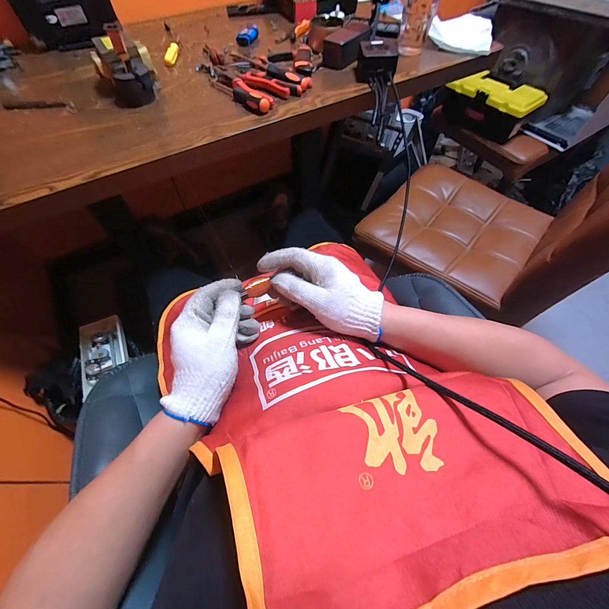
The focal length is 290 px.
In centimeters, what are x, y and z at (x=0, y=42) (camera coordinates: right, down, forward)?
(-70.3, -60.6, 67.8)

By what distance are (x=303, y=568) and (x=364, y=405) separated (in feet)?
0.342

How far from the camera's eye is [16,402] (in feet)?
2.273

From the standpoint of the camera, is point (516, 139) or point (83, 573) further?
point (516, 139)

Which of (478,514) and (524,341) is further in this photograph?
(524,341)

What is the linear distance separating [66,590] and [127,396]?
277 millimetres

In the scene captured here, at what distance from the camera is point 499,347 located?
13.08 inches

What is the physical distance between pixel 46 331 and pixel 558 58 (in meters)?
1.729

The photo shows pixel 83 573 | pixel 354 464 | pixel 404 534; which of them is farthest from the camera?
pixel 83 573

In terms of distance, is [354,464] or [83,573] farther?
[83,573]

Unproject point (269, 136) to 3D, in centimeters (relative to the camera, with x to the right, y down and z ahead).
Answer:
(-12.0, -58.5, 101.8)

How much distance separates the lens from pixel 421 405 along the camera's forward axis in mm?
227

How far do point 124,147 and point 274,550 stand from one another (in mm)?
601

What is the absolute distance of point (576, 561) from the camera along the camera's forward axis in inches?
5.44

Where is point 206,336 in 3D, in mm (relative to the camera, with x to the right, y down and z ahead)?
(-103, 34, 309)

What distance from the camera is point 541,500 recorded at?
0.563ft

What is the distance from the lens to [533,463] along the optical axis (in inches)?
7.36

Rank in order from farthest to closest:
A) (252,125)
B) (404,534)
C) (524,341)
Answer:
(252,125)
(524,341)
(404,534)

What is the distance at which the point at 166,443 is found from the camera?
0.940 ft

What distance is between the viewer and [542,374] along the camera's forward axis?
1.048 ft

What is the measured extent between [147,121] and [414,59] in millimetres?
614

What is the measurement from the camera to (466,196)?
0.859 meters

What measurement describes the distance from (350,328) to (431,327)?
9.7 centimetres
